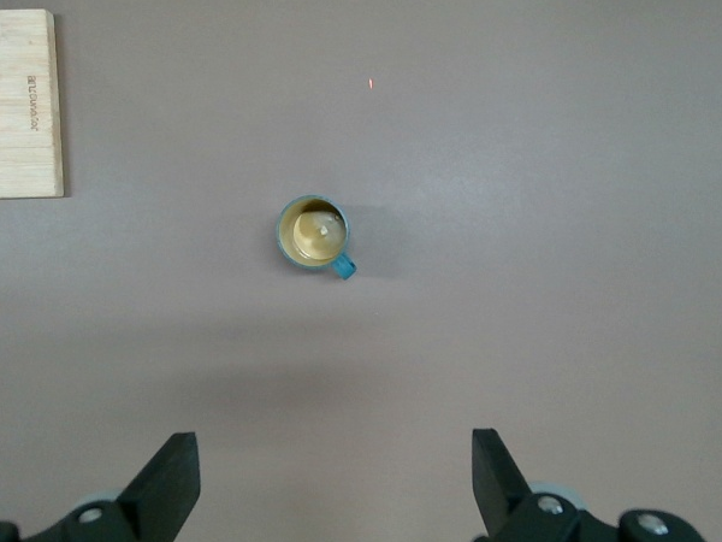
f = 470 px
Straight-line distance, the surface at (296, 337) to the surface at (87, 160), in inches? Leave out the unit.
14.7
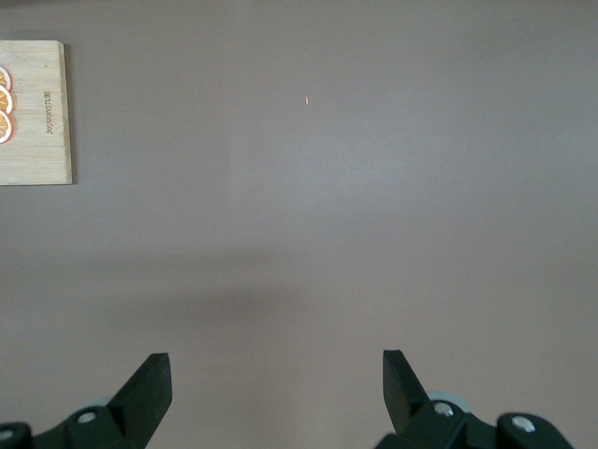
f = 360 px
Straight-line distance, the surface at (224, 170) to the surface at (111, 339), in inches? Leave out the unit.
14.8
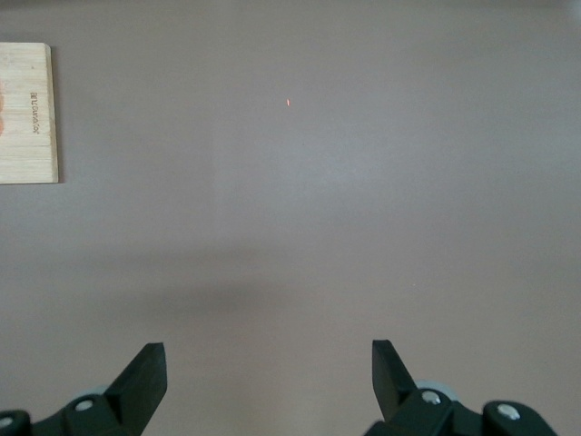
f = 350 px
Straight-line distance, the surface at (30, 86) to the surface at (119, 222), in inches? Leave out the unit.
11.0
